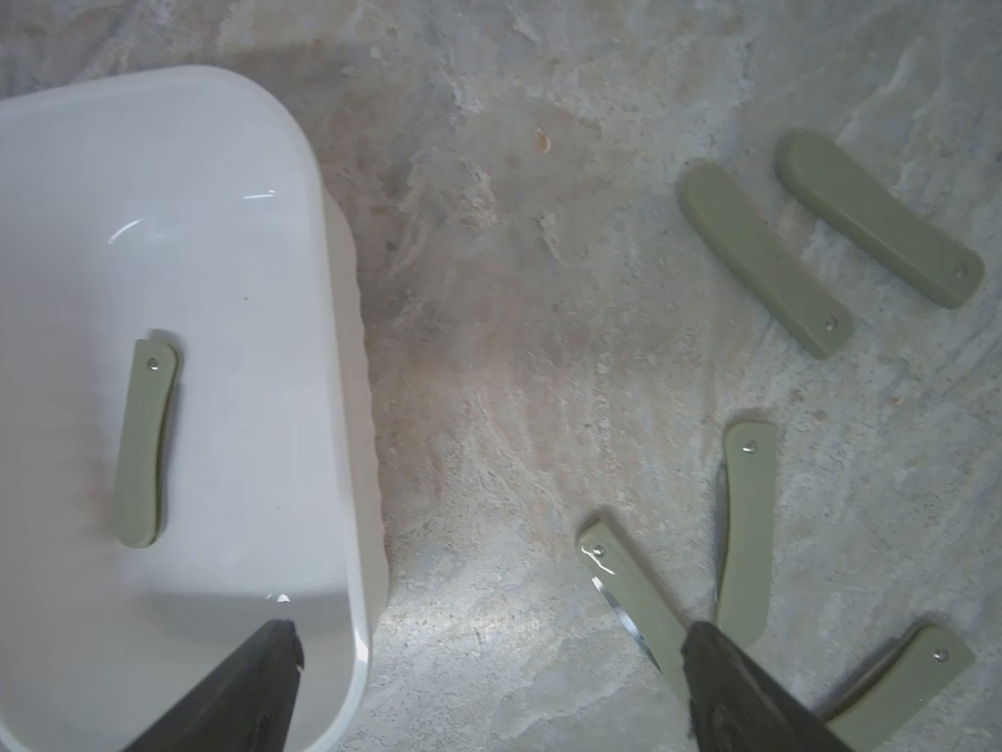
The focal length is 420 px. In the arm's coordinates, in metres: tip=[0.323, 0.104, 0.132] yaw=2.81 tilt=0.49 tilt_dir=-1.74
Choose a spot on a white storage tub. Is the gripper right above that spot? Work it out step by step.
White storage tub: pixel (125, 207)
Spot straight below the gripper: (510, 507)
Offset right in the picture ≈ -0.191 m
Offset up in the picture ≈ 0.139 m
Picture right, in the arm's axes = (cos(yaw), sin(yaw)) = (cos(2.81), sin(2.81)) = (-0.946, 0.326)
Picture up, in the arm's axes = (-sin(yaw), cos(yaw)) = (-0.326, -0.946)
Move = offset right · picture right + offset up · picture up = -0.191 · (-0.946, 0.326) + 0.139 · (-0.326, -0.946) = (0.135, -0.194) m
New position = tip + move = (0.323, 0.104) + (0.135, -0.194) = (0.458, -0.090) m
Length of the move = √(0.135² + (-0.194)²) = 0.236 m
Lined up (within 0.02 m)? 0.236 ≥ 0.02, so no
